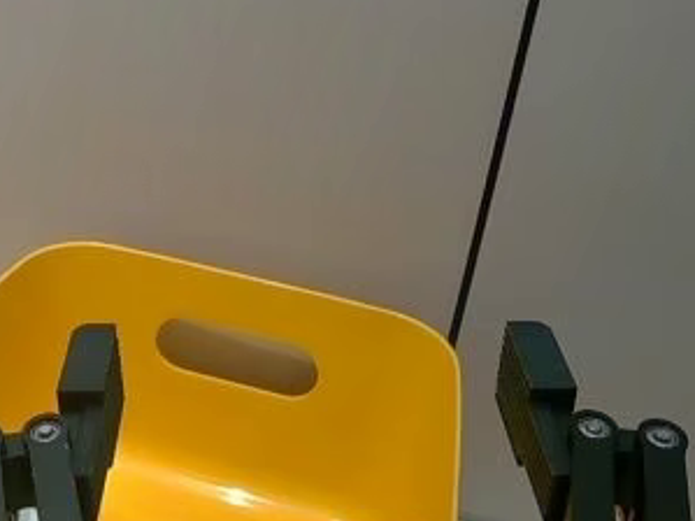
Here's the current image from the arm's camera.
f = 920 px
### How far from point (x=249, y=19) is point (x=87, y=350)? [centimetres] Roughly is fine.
Approximately 24cm.

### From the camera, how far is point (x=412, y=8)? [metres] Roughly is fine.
Approximately 0.36m.

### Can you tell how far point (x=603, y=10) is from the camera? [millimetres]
Approximately 352mm.

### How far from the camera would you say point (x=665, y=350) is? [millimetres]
Approximately 420mm.

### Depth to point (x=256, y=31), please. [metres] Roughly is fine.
Approximately 0.38m.

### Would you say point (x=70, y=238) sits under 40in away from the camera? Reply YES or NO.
YES.

